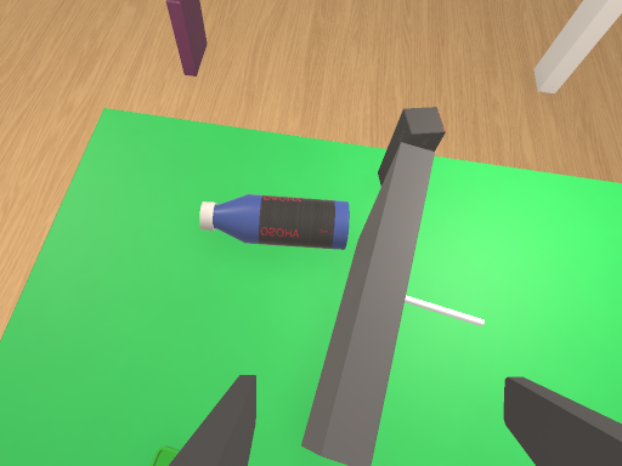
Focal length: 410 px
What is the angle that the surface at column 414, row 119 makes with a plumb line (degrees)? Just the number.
89
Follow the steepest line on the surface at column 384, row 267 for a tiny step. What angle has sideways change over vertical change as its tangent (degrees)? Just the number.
90
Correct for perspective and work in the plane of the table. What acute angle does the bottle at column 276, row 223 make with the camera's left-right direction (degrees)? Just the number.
2
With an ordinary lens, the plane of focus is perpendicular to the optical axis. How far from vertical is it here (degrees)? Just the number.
64
